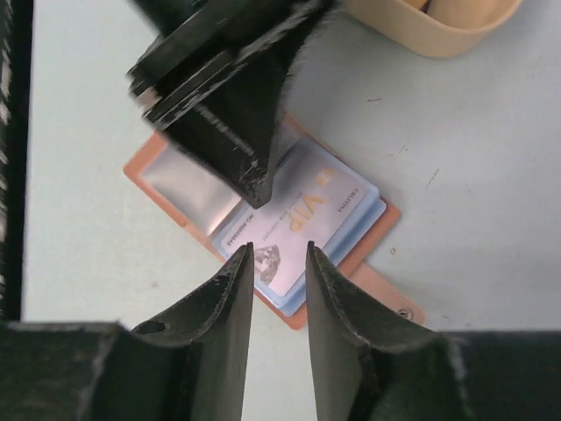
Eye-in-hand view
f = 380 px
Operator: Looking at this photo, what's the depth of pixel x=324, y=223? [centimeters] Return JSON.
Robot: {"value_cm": 23.3}
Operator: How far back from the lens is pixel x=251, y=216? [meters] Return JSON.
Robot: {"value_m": 0.243}
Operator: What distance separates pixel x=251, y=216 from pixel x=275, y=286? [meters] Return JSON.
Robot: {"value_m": 0.047}
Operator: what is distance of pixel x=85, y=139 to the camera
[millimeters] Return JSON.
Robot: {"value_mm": 257}
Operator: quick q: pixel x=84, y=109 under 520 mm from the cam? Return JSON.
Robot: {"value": true}
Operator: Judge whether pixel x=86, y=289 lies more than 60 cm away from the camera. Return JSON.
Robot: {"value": false}
